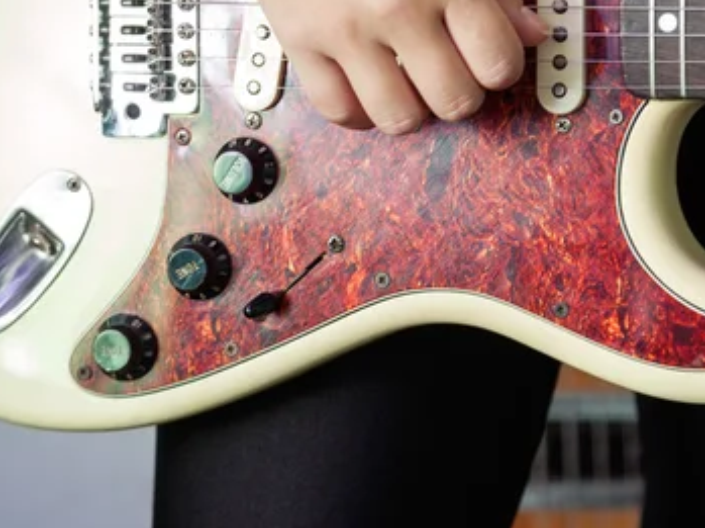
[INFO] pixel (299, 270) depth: 33.9 inches
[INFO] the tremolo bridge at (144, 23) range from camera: 34.7 inches
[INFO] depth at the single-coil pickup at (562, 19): 32.9 inches
